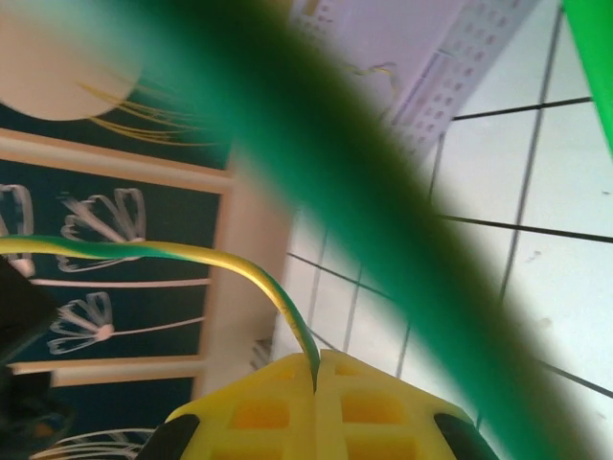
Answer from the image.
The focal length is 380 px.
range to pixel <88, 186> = 58.9 cm
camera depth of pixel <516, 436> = 29.4 cm
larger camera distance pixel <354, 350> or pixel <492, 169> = pixel <354, 350>
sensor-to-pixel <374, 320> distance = 45.7 cm
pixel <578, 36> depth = 19.4 cm
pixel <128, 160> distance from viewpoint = 61.0 cm
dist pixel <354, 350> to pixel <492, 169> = 27.3 cm
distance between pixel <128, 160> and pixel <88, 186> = 7.3 cm
